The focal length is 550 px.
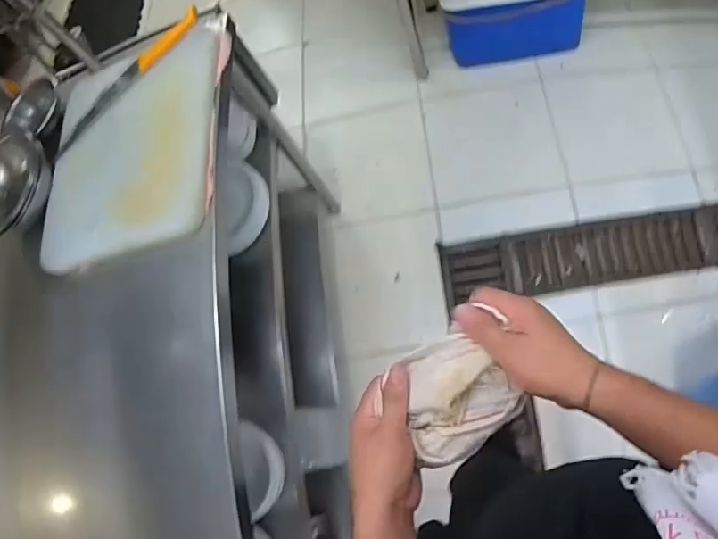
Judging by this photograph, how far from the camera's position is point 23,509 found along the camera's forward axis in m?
0.766

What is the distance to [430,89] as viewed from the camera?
1748mm

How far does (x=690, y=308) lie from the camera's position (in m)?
1.309

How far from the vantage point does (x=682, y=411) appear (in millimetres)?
378

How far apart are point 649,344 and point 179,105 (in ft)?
4.146

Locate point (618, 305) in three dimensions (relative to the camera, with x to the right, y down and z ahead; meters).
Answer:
(0.708, 0.091, 1.387)

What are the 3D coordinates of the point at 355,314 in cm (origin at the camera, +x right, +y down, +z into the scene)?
(-0.9, 12.6, 155.8)

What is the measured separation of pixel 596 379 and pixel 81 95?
99.1cm

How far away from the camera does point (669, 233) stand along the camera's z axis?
1.404 m

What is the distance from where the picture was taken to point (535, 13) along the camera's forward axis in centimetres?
143.0

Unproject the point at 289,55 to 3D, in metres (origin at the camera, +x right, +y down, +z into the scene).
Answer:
(-0.283, -0.811, 1.973)

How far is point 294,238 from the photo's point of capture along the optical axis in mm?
1365

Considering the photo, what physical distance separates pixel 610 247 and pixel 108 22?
2.452 metres

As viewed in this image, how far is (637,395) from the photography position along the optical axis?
1.303 feet

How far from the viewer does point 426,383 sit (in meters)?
0.497

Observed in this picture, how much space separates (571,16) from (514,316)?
1379 millimetres
